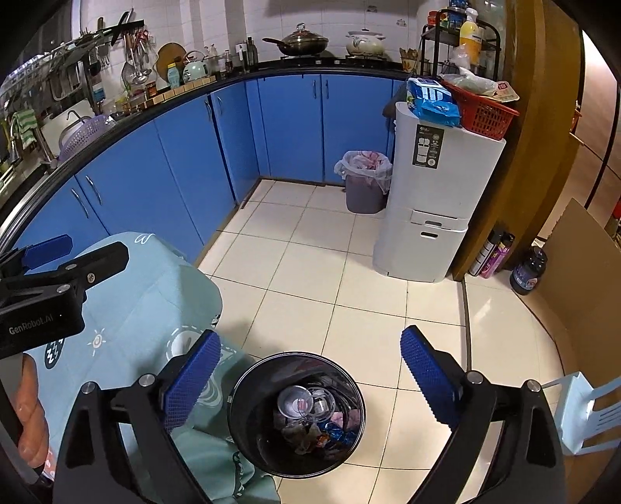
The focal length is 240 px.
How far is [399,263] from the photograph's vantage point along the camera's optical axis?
0.965 meters

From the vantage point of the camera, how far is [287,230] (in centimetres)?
126.4

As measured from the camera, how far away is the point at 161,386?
63 mm

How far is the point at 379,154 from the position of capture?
1.217 meters

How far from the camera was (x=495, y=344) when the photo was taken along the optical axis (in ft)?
2.393

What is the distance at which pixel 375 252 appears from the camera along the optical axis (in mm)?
1061

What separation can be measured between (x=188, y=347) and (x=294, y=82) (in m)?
1.327

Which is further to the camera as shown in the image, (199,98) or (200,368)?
(199,98)

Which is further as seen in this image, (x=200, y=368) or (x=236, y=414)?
(x=236, y=414)

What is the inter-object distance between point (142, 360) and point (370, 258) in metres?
1.024

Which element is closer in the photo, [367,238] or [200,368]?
[200,368]

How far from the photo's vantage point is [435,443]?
561mm

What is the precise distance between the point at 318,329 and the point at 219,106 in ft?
3.743

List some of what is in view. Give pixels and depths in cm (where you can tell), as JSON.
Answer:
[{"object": "white appliance", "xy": [431, 194], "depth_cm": 68.7}, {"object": "round black trash bin", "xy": [354, 434]}, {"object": "grey lined bin", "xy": [365, 182], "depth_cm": 116.0}, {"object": "pale plastic stool", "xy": [582, 411]}, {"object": "red basket", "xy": [485, 113], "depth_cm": 40.6}]

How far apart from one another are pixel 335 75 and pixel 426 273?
108.2 cm

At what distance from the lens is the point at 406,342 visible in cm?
9.8

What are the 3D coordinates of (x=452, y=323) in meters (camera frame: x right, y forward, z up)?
(0.601, 0.857, -0.256)

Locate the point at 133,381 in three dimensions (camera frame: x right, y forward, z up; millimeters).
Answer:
(-224, 212, -149)
